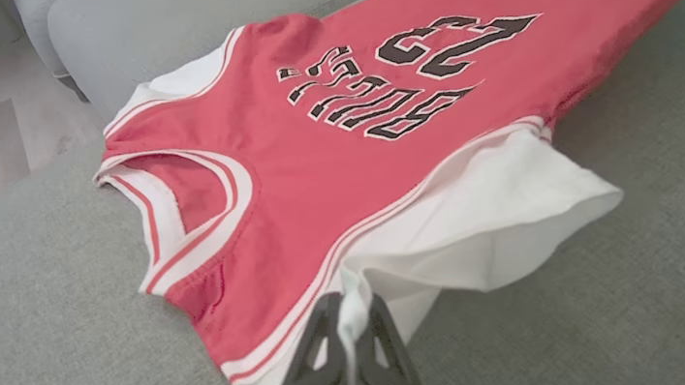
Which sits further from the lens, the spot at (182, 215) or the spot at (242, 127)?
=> The spot at (242, 127)
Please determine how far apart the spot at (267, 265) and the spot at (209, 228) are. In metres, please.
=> 0.045 m
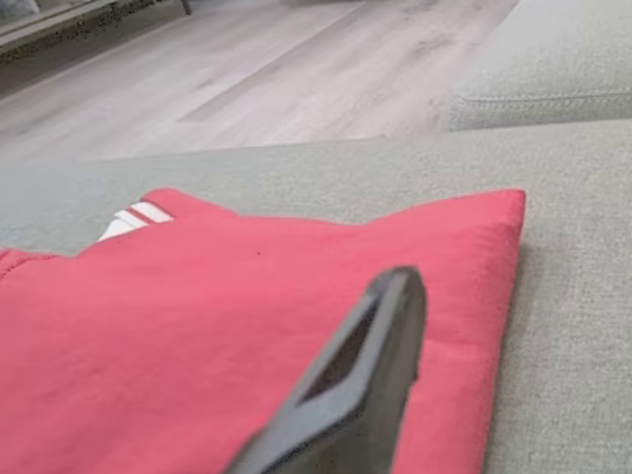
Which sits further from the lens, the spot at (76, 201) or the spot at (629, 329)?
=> The spot at (76, 201)
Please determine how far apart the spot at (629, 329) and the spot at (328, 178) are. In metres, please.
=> 0.232 m
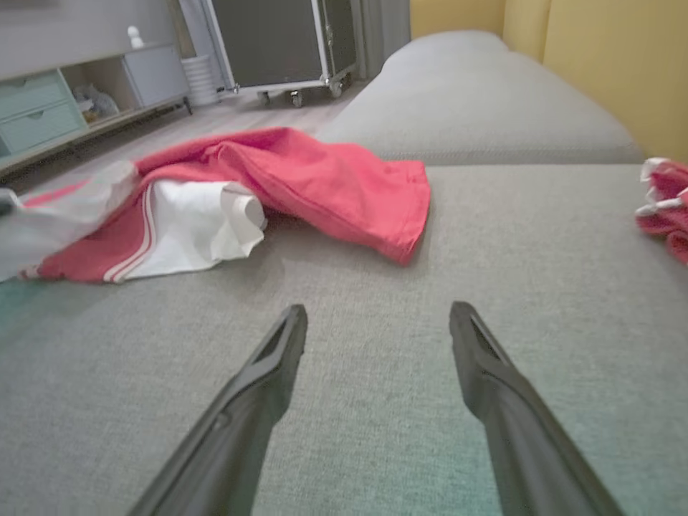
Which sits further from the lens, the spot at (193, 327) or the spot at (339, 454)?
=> The spot at (193, 327)
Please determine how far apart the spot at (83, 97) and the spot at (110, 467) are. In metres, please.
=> 2.831 m
